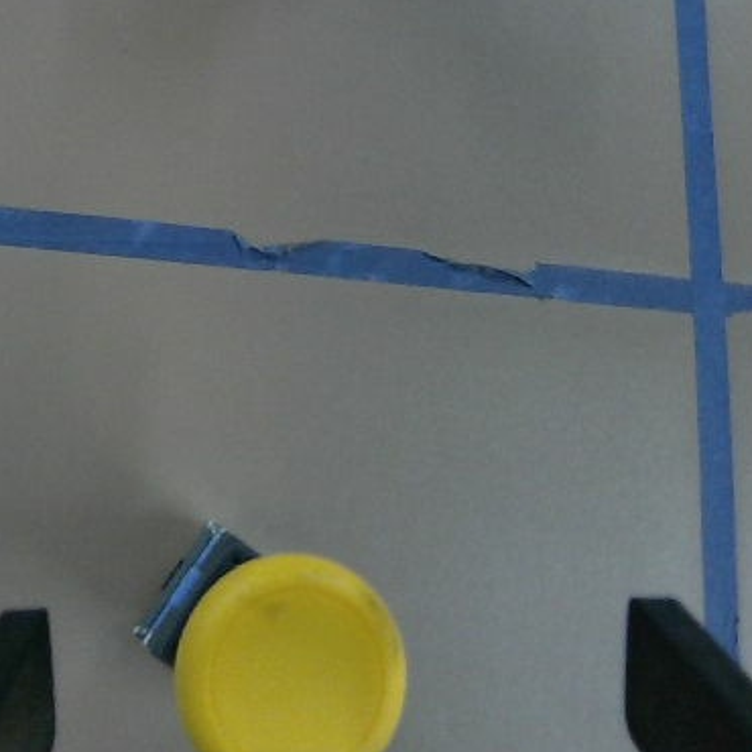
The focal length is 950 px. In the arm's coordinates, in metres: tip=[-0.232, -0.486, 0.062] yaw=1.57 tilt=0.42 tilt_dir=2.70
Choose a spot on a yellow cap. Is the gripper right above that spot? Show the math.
Yellow cap: pixel (291, 661)
Going straight down, the gripper lands at: (331, 624)
Gap right in the image ≈ -0.008 m
Gap up in the image ≈ -0.005 m
Image right, in the arm's axes = (cos(yaw), sin(yaw)) = (cos(1.57), sin(1.57)) = (0.001, 1.000)
Image up, in the arm's axes = (-sin(yaw), cos(yaw)) = (-1.000, 0.001)
Move = gap right × image right + gap up × image up = -0.008 × (0.001, 1.000) + (-0.005) × (-1.000, 0.001) = (0.005, -0.008) m
Target = tip + move = (-0.232, -0.486) + (0.005, -0.008) = (-0.227, -0.494) m
Length of the move = √(0.005² + (-0.008)²) = 0.009 m
Lined up (within 0.02 m)? 0.009 < 0.02, so yes
